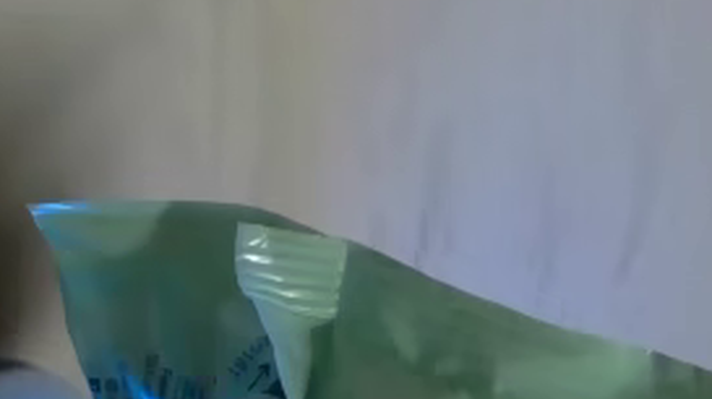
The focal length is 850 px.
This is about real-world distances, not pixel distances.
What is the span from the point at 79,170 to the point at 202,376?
0.297 feet

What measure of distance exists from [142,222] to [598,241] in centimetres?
9.5

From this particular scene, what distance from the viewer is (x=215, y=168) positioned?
0.179 metres

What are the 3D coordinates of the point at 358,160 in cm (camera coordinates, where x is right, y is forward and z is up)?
(0.0, 17.3, 0.8)

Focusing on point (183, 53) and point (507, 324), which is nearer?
point (507, 324)

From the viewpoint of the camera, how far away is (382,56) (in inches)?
6.46

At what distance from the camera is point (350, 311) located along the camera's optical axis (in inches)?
3.78

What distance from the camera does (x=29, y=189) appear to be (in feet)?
0.617

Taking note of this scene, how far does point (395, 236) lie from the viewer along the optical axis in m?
0.178

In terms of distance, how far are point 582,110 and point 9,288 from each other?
0.135m

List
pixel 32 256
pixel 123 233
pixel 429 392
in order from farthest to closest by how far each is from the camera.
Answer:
1. pixel 32 256
2. pixel 123 233
3. pixel 429 392

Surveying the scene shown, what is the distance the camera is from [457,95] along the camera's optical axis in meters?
0.164

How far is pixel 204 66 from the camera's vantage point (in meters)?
0.171

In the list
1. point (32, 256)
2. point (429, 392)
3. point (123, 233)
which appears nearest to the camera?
point (429, 392)

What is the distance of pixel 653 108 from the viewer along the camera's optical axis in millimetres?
159

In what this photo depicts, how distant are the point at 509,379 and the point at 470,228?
8.6 cm

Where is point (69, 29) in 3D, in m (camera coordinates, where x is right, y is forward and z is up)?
(-0.057, 0.172, 0.033)

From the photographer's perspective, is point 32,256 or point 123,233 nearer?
point 123,233

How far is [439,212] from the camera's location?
0.174 m

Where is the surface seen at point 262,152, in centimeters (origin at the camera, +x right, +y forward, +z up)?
(-1.9, 17.6, 0.9)

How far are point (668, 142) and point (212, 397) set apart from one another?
101 mm

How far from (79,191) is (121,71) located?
0.099 ft

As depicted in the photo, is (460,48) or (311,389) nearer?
(311,389)
